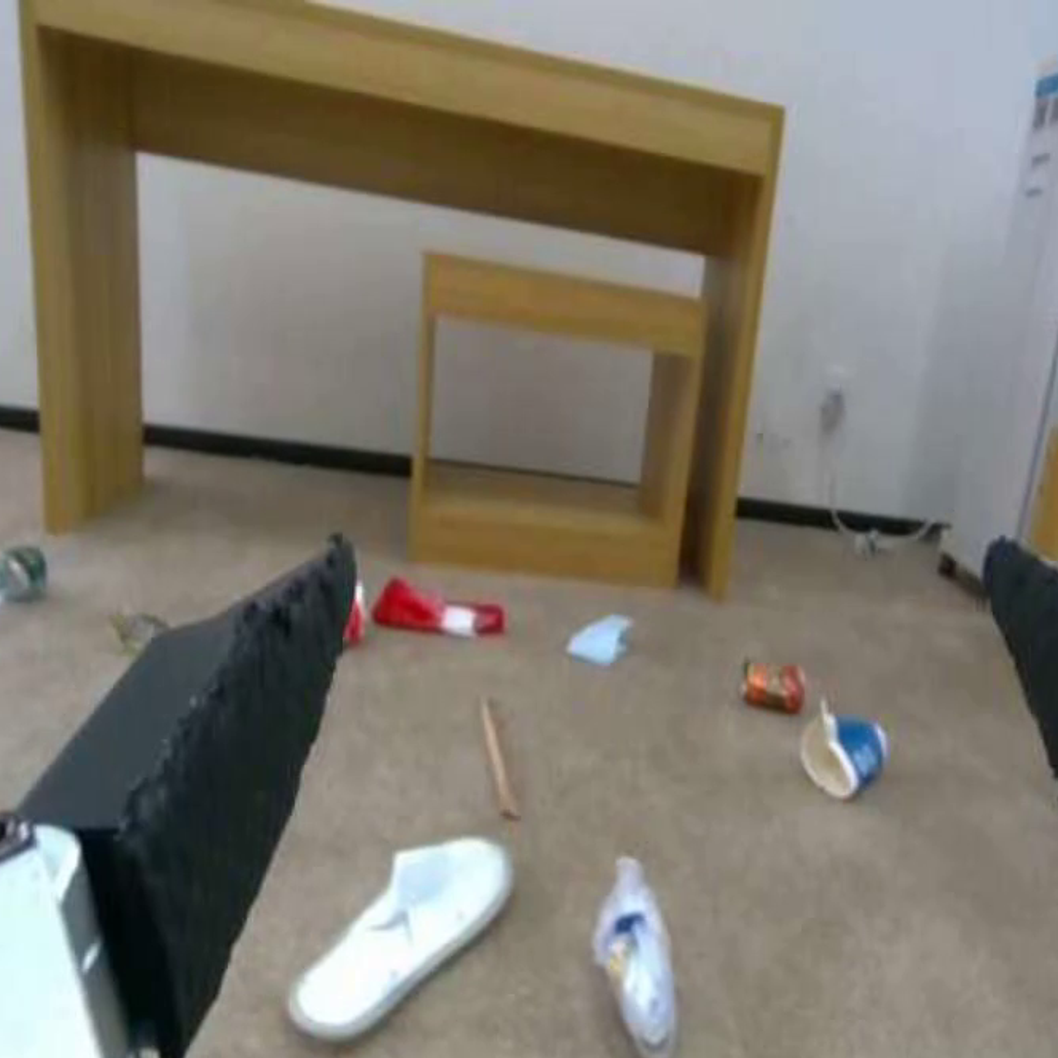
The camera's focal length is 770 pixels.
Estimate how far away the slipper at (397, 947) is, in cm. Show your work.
True size ≈ 22.8 cm
Edges: (326, 1039), (480, 840)
Size in the image = √((480 - 326)² + (1039 - 840)²) = 252 px
Distance = focal length × true size / size in the image = 770 × 22.8 / 252 = 69.7 cm
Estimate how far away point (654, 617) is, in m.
1.53
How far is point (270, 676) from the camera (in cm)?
9.1
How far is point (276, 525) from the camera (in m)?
1.65
